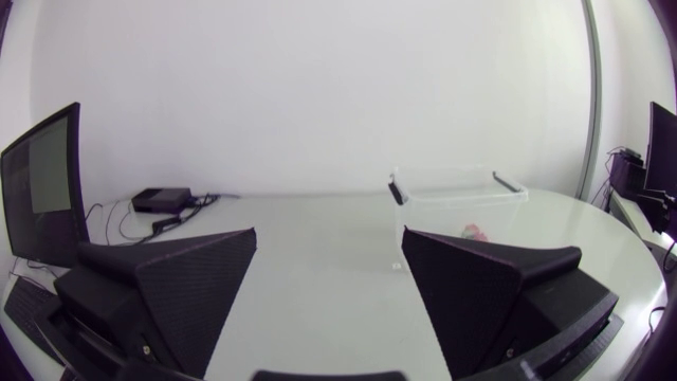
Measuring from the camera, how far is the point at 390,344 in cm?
28.9

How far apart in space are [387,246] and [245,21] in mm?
778

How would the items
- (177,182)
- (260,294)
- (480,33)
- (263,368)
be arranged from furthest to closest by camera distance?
(177,182) → (480,33) → (260,294) → (263,368)

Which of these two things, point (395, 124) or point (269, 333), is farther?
point (395, 124)

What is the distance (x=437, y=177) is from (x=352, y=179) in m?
0.291

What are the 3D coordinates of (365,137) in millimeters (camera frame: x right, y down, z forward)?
(120, -116, 770)

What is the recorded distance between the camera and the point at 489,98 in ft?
2.331

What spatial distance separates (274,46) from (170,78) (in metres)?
0.407

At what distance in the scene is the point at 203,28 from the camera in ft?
2.056

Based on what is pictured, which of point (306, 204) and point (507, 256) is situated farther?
point (306, 204)

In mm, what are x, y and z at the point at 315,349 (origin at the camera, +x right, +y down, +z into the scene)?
(-19, 267, 290)

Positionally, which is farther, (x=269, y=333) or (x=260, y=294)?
(x=260, y=294)

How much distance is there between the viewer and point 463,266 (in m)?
0.064

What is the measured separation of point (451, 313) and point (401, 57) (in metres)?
0.760

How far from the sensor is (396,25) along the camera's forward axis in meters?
0.636

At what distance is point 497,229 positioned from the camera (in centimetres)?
41.1

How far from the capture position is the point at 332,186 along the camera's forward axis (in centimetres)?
83.1

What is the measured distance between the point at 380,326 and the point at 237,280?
1.098 feet

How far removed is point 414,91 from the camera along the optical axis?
2.342 feet

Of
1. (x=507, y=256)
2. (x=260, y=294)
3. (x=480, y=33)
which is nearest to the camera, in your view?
(x=507, y=256)

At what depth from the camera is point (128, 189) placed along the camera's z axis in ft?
2.760

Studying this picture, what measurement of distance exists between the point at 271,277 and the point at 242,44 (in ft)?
2.223

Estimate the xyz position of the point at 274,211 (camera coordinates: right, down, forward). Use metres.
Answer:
(-0.169, 0.120, 0.730)
